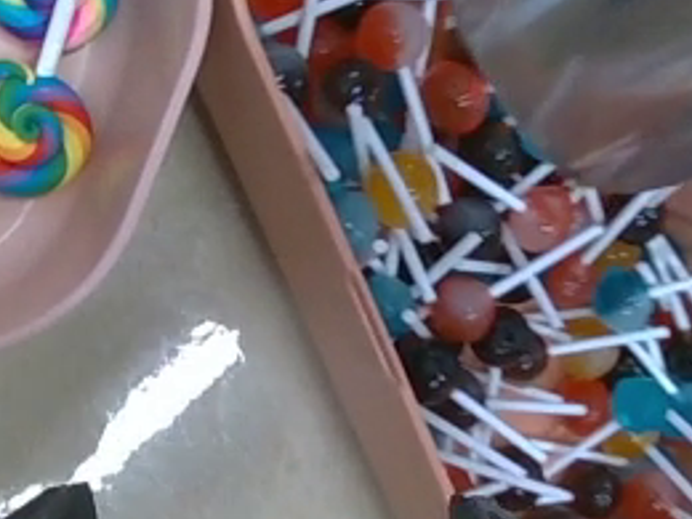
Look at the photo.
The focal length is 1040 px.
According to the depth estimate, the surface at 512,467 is 23.6 cm from the camera.
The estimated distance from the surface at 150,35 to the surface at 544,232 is 9.6 cm.
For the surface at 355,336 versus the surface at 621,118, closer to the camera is the surface at 621,118.
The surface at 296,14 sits 20.7 cm from the camera.
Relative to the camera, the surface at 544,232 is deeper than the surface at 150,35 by 4.0 cm.
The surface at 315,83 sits 20.9 cm from the camera.
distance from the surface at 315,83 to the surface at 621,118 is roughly 7.0 cm
